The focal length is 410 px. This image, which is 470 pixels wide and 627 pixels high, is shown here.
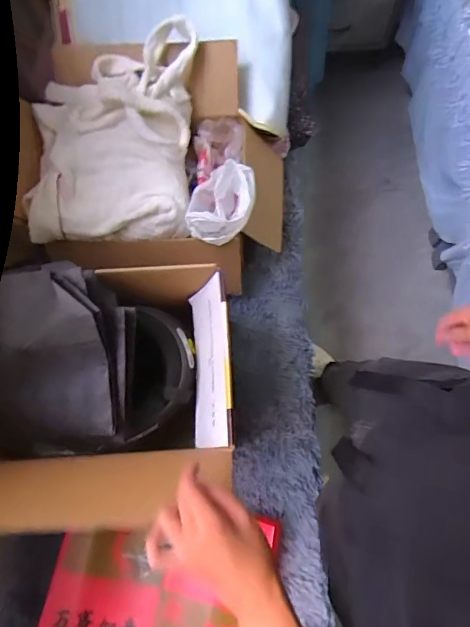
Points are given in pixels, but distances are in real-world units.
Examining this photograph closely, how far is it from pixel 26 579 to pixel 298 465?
1.767 ft

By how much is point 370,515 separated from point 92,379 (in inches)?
15.20

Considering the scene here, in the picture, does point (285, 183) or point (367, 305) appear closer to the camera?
point (285, 183)

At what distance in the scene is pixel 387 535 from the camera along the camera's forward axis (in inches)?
13.24

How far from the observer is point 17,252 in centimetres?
77.7

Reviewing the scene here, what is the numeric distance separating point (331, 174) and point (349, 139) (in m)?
0.150

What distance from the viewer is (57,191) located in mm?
731

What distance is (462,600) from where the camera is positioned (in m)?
0.212

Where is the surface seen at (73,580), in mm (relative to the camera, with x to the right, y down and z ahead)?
(-290, 479, 741)

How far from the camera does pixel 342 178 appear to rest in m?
1.566

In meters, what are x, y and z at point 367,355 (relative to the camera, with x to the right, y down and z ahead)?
(0.474, 0.148, 1.470)

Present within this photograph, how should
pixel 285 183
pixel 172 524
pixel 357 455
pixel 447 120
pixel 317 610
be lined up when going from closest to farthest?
pixel 172 524
pixel 357 455
pixel 317 610
pixel 285 183
pixel 447 120

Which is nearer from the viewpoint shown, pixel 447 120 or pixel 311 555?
pixel 311 555

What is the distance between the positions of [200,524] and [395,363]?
416 mm

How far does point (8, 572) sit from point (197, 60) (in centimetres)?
102.6

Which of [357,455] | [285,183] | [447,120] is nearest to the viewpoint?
[357,455]

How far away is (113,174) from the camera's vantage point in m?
0.760

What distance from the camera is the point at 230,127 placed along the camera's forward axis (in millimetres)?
884

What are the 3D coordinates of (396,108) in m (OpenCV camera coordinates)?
(0.627, -0.798, 1.605)

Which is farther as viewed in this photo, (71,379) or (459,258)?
(459,258)

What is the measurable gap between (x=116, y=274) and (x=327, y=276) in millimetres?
1029

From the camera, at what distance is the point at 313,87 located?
1.600 m

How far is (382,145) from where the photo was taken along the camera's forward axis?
1.569 meters
